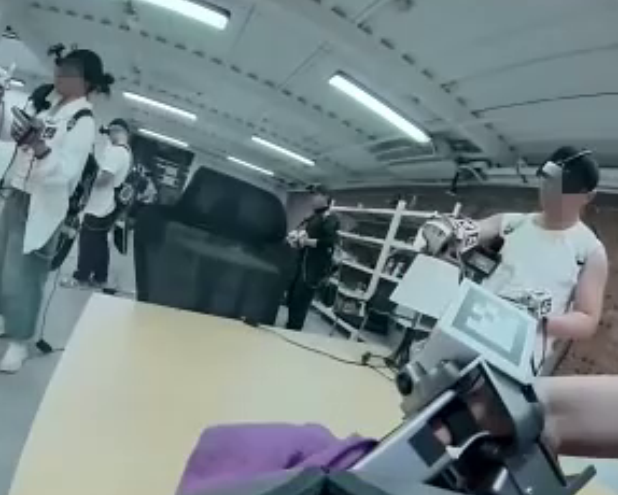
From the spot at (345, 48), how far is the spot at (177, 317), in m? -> about 2.66m
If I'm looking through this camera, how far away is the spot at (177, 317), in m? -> about 0.78m
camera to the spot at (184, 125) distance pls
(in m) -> about 5.43m
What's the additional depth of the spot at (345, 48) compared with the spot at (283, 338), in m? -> about 1.70m
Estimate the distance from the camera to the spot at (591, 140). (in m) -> about 2.51m
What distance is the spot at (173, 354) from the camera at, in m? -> about 0.56m
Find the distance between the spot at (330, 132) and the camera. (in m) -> about 4.78m
